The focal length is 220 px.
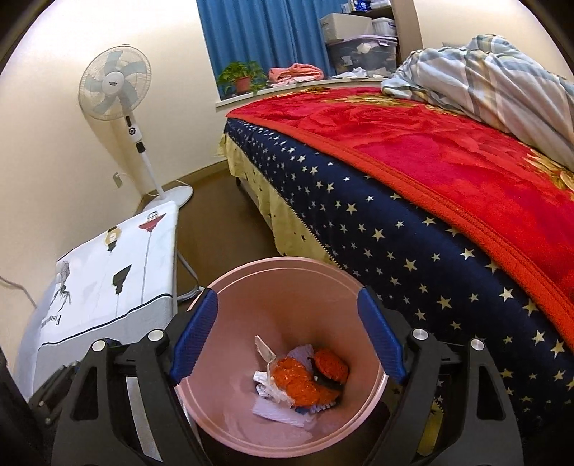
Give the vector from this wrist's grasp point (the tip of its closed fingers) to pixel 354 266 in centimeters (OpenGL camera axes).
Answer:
(7.6, 0.1, -11.2)

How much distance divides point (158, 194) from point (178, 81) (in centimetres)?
79.8

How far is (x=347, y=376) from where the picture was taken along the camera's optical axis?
12.62 inches

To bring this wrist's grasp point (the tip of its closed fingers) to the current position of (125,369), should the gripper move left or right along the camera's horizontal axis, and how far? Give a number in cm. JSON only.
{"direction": "left", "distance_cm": 6.1}

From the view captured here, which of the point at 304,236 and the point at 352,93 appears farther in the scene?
the point at 352,93

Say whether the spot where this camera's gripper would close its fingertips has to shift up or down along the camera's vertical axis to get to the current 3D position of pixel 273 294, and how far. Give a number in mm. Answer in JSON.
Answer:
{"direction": "down", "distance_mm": 53}

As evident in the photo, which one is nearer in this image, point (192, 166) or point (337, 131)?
point (337, 131)

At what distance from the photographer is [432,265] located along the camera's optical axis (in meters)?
0.128

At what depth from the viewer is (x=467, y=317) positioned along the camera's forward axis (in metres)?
0.100

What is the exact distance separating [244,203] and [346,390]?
102.3 cm

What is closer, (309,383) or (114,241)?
(309,383)

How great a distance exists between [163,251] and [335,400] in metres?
0.406

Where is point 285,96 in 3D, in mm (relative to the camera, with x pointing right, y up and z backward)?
(-5, 601, -815)

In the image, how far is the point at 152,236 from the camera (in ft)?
1.321

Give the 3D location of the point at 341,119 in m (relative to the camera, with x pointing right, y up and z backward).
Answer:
(0.087, 0.185, -0.309)

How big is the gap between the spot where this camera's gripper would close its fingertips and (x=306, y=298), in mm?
200

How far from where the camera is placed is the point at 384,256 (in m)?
0.177

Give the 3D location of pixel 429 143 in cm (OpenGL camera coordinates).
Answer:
(16.3, 10.5, -19.7)

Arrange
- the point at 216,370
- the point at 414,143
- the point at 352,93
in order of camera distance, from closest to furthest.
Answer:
the point at 414,143 < the point at 216,370 < the point at 352,93

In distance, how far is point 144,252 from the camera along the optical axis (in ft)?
1.204

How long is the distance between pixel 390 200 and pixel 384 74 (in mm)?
2227

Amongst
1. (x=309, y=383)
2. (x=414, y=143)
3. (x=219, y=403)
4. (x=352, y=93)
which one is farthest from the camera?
(x=352, y=93)

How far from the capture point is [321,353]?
0.356 meters

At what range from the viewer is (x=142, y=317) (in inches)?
9.87

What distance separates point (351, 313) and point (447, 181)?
19.9cm

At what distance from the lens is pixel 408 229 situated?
0.485 feet

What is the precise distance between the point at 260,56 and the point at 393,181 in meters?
2.229
